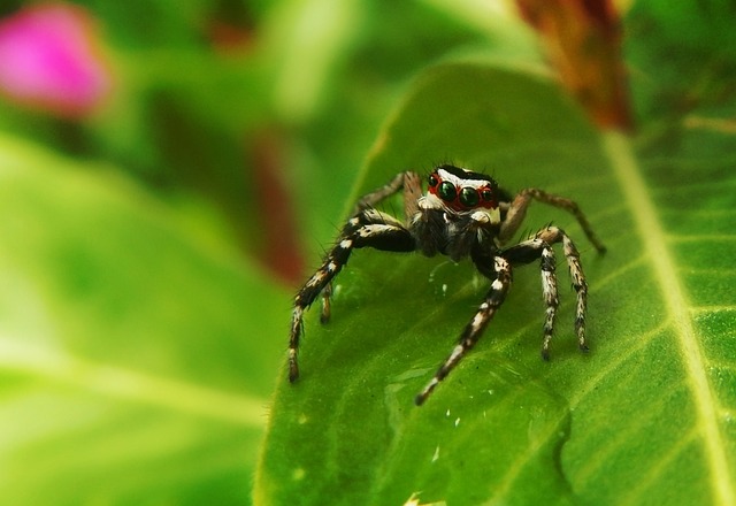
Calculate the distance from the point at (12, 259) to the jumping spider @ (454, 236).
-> 2 centimeters.
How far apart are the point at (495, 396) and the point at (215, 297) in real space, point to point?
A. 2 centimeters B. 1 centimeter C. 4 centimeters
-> A. 2 centimeters
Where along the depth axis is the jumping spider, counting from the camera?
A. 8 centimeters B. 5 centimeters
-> B. 5 centimeters
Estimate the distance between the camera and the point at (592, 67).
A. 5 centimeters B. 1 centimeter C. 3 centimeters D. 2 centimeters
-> A. 5 centimeters
